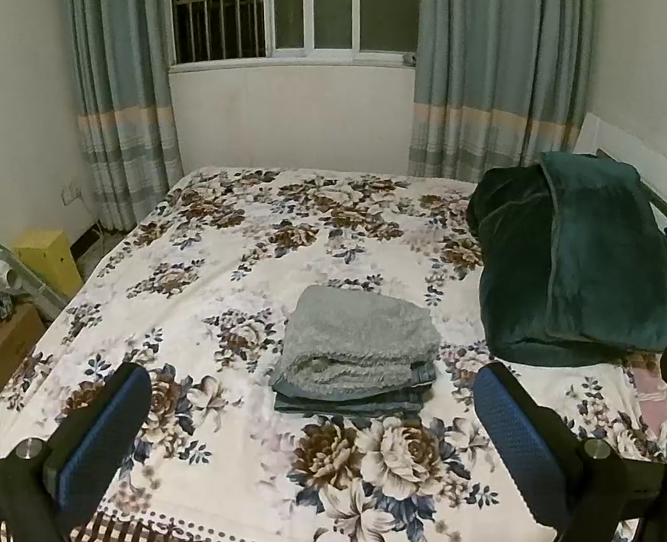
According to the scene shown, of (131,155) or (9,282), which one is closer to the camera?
(9,282)

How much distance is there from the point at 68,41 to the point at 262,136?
130.9cm

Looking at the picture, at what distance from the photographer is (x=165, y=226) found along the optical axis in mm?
1386

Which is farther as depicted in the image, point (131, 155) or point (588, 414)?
point (131, 155)

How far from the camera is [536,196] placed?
1.06 m

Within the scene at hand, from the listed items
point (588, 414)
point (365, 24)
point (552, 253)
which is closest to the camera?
point (588, 414)

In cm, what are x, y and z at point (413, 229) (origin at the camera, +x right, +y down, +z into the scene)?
(28.7, -14.7, 138.6)

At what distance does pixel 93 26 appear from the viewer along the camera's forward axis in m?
1.45

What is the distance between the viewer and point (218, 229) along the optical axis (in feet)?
4.47

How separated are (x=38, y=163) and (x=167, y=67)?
2.929 feet

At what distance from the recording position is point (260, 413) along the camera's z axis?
0.77m

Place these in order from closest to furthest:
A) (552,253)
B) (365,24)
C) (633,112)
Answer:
(552,253) → (633,112) → (365,24)

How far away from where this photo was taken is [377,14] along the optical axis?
1.62 m

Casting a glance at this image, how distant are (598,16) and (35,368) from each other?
2.61 metres

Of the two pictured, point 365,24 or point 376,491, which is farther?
point 365,24

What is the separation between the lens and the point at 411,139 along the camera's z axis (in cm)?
185.9

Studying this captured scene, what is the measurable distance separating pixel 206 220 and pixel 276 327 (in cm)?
63.9

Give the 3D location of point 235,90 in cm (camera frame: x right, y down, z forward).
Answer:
(-50.7, -93.0, 183.7)

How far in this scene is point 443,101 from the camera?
1.68 meters

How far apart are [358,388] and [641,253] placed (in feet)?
2.72

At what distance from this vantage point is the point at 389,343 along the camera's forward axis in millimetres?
720

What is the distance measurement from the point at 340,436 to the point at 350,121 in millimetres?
1555

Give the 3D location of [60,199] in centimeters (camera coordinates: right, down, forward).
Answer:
(-156.8, -38.7, 183.4)
